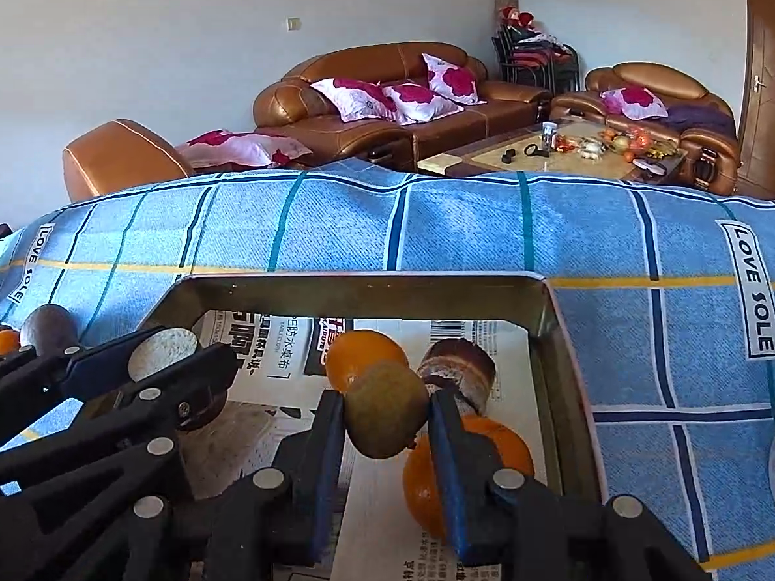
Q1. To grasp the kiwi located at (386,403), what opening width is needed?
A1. approximately 2.8 centimeters

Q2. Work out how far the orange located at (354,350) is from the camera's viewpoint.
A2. approximately 17.3 centimeters

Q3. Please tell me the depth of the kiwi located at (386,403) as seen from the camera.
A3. approximately 11.2 centimeters

